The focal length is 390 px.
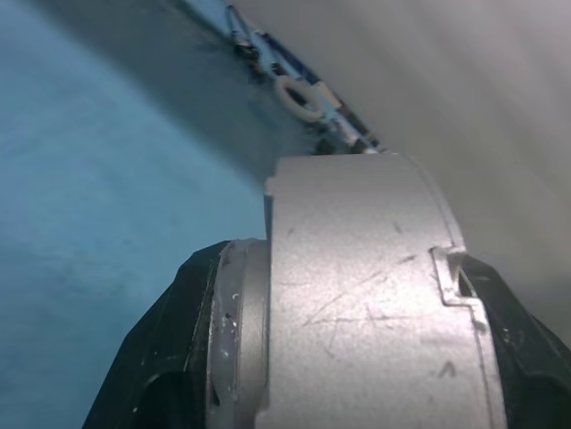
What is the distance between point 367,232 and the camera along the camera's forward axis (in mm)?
67

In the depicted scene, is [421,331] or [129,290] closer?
[421,331]

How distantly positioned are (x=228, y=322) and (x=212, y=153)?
31.5 cm

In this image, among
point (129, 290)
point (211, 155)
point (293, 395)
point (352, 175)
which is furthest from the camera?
point (211, 155)

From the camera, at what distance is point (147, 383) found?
0.057m

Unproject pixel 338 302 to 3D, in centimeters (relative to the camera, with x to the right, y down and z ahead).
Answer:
(0.9, 1.5, 6.3)

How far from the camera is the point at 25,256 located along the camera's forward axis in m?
0.171

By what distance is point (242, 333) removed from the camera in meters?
0.065

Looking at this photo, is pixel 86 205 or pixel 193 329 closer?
pixel 193 329

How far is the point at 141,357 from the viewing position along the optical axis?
0.198 feet

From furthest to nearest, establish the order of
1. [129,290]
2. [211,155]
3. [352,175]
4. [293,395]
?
[211,155] → [129,290] → [352,175] → [293,395]

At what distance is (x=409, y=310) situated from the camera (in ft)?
0.203

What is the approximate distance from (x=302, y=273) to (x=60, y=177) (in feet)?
0.668

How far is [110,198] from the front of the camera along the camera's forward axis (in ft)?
0.764

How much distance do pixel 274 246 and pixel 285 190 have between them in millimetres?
13

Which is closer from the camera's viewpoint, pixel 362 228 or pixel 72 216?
pixel 362 228

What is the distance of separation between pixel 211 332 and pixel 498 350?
0.156ft

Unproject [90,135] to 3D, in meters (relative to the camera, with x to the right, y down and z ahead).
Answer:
(-0.133, -0.054, 0.260)

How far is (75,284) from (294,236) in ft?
0.503

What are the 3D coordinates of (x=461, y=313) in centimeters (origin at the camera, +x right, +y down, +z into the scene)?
(2.9, 1.6, 6.2)

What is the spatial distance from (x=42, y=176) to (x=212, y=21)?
523 mm

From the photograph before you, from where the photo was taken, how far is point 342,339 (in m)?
0.060

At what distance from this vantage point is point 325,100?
73.2 cm
